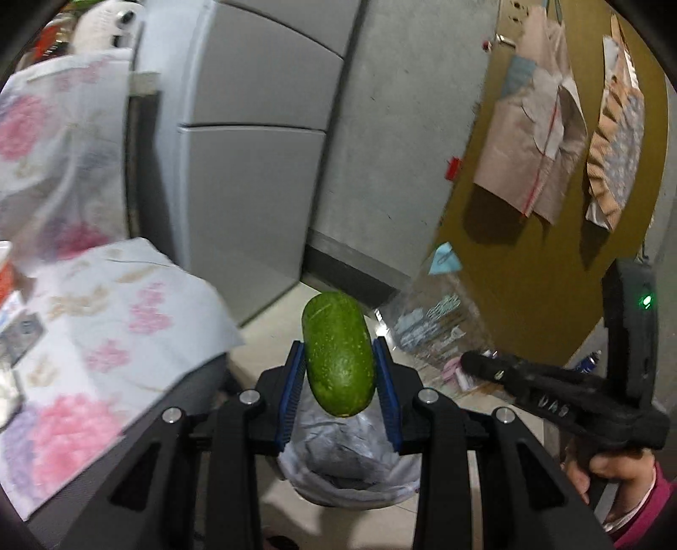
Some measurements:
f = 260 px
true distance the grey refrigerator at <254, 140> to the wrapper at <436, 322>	54 centimeters.
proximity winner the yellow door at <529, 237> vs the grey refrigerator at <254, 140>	The grey refrigerator.
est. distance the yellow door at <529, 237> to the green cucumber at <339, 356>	79 centimeters.
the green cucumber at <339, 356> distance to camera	10 centimeters.
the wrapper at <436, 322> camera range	21 centimeters.
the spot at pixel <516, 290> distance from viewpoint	70 centimeters.
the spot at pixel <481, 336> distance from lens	18 centimeters.
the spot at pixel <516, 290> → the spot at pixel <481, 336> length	70 centimeters.
